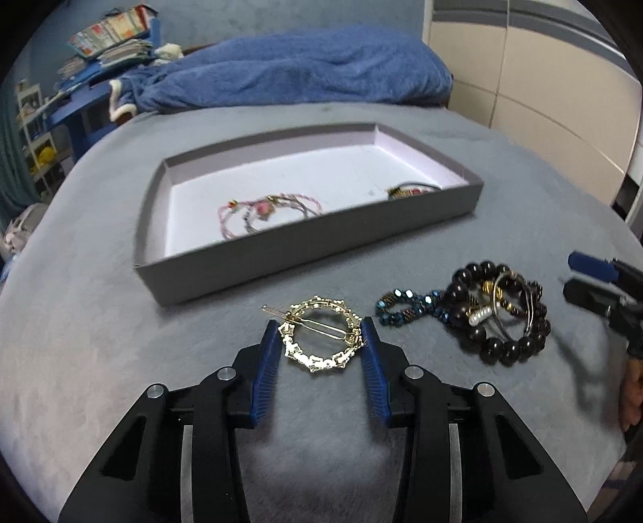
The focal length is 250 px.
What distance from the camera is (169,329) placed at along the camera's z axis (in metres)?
0.121

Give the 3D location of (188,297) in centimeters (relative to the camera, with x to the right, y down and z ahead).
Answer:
(-7.9, 1.9, 13.1)

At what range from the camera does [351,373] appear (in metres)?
0.110

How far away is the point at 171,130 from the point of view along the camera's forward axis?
45.8 cm

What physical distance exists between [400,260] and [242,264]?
0.340 ft

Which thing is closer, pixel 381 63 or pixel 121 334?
pixel 121 334

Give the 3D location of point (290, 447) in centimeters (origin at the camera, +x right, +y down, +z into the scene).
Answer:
(-1.3, 7.7, 8.3)

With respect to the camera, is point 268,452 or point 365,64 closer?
point 268,452

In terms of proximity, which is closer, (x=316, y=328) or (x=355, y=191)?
(x=316, y=328)

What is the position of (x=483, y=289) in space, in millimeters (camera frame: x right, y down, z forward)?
(105, 15, 136)

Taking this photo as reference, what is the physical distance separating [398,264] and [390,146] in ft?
0.727

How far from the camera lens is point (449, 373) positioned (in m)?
0.108

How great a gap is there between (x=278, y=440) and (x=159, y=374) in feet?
0.232

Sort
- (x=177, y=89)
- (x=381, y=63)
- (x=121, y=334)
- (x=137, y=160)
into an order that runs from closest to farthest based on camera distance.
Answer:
(x=121, y=334), (x=137, y=160), (x=177, y=89), (x=381, y=63)

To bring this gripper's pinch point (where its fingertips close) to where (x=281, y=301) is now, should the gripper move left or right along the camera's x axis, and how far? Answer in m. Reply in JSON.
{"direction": "left", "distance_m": 0.023}

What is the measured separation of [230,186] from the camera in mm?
233

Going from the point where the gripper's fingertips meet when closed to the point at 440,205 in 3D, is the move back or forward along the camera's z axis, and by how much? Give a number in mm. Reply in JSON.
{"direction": "forward", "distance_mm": 50}

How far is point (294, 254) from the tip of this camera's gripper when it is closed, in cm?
4.7

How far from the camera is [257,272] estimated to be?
5.64 inches

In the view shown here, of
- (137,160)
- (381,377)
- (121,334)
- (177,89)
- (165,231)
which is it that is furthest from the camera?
(177,89)

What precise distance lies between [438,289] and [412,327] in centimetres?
3.7

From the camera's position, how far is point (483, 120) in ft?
3.656

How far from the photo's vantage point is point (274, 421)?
0.301 feet

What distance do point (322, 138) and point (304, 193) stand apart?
0.397 ft

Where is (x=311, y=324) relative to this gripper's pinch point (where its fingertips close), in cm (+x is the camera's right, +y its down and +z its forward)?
(-0.5, -0.4, -0.1)

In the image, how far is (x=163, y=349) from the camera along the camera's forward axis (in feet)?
0.364

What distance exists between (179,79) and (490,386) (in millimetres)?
1065
